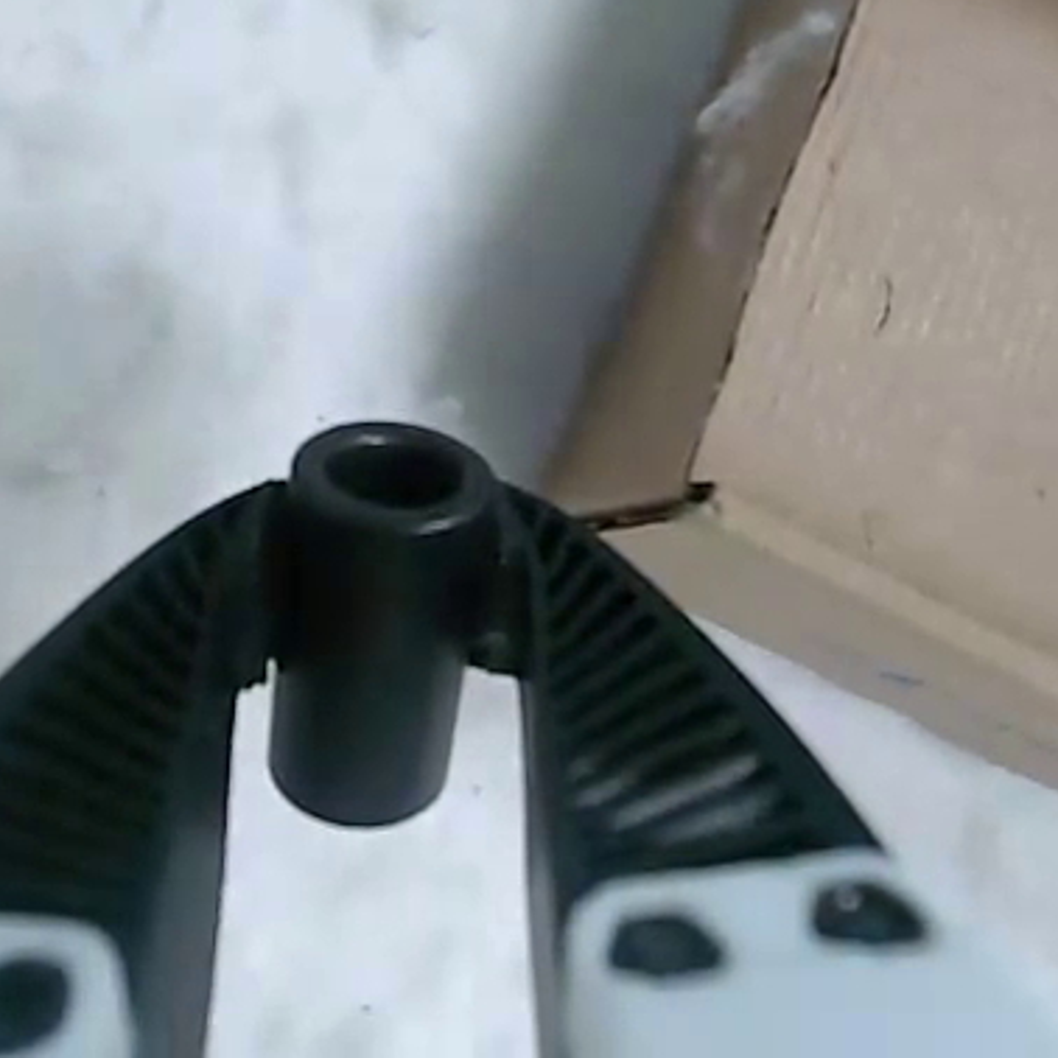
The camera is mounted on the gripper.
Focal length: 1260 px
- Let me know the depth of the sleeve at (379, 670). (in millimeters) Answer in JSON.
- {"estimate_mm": 119}
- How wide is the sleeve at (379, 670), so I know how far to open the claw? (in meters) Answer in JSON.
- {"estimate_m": 0.019}
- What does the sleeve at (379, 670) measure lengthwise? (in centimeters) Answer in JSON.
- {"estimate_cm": 4.1}
